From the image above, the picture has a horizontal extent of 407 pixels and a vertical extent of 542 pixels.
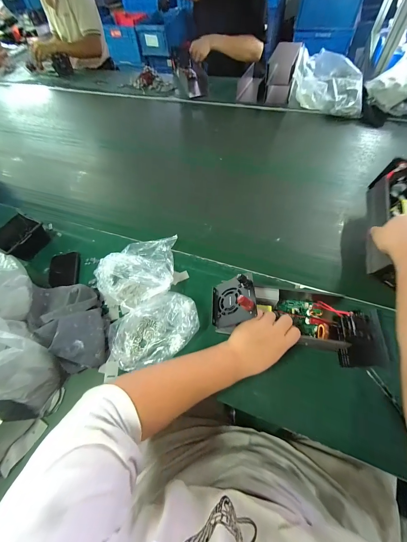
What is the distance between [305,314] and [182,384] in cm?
29.0

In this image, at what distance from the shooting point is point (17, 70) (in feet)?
4.799

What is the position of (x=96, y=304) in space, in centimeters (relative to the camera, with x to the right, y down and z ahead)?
(-25.5, 8.0, 52.9)

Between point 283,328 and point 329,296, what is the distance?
157mm

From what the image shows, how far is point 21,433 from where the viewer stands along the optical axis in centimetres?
39.9

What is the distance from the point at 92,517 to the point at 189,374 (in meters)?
0.185

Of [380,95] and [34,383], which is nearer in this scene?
[34,383]

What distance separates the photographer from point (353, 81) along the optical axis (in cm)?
85.5

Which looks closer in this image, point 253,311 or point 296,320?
point 253,311

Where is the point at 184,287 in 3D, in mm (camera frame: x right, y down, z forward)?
(-46, 41, 536)

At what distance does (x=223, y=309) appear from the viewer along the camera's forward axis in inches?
16.74

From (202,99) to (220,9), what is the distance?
47.8 cm

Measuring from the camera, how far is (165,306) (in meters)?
0.474

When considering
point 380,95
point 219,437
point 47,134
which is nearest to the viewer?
point 219,437

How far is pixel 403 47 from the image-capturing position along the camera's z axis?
3.034 feet

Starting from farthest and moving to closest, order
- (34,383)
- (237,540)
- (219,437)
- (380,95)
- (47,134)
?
1. (47,134)
2. (380,95)
3. (219,437)
4. (34,383)
5. (237,540)

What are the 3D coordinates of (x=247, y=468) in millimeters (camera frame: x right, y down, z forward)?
(73, 331, 371)

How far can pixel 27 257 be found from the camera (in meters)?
0.611

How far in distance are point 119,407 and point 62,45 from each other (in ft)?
7.223

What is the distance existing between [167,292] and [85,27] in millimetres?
1899

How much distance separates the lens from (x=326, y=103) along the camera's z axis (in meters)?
0.866

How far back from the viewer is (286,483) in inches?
14.06
